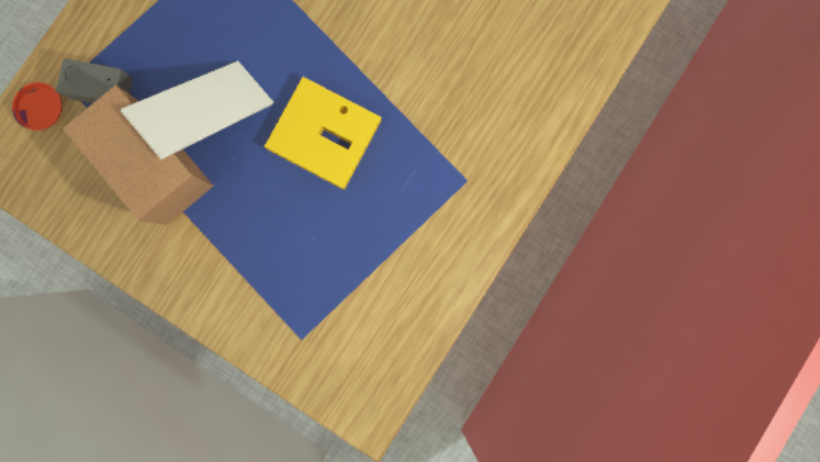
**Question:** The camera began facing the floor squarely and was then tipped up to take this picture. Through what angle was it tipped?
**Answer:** 4°

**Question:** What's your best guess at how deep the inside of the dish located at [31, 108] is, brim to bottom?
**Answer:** 7 millimetres

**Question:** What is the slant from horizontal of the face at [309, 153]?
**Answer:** 0°

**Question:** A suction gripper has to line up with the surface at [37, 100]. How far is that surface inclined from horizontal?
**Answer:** 0°

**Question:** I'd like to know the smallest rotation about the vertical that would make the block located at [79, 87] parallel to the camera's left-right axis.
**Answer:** 11°

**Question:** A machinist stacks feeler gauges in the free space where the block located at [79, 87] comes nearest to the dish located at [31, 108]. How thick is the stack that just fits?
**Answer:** 9 millimetres

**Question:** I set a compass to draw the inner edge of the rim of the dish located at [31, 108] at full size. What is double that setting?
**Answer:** 56 millimetres

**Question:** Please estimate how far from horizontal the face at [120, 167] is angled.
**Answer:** 0°

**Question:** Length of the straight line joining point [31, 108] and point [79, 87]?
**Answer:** 88 millimetres

